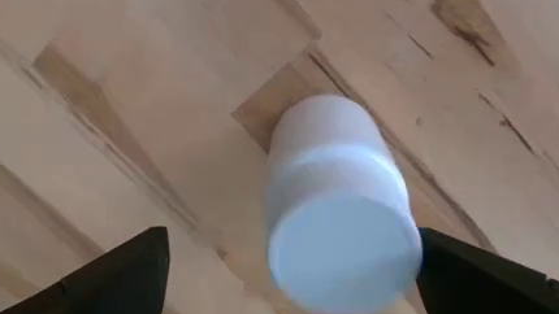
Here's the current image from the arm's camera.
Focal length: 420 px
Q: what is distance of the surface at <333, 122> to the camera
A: 127 millimeters
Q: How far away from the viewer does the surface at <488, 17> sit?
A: 143 millimeters
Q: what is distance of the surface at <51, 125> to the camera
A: 163 millimeters
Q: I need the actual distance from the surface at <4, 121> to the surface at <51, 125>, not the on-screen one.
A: 20 millimeters
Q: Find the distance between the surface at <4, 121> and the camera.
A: 163 millimeters
